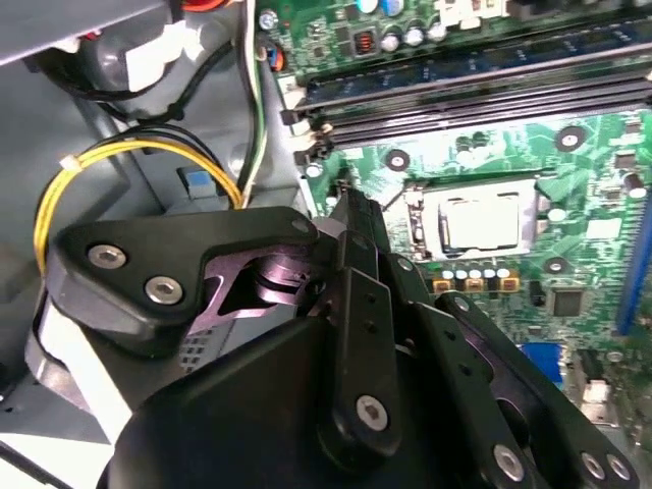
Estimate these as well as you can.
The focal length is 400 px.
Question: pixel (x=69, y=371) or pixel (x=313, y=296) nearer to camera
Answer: Pixel (x=69, y=371)

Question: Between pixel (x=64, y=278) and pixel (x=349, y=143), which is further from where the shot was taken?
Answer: Pixel (x=349, y=143)

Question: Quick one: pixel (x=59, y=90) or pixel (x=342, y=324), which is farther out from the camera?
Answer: Pixel (x=59, y=90)

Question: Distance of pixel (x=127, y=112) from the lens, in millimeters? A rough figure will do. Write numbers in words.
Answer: Two hundred twenty-five millimetres

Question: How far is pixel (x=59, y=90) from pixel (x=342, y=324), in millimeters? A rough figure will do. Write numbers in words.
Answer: Two hundred three millimetres

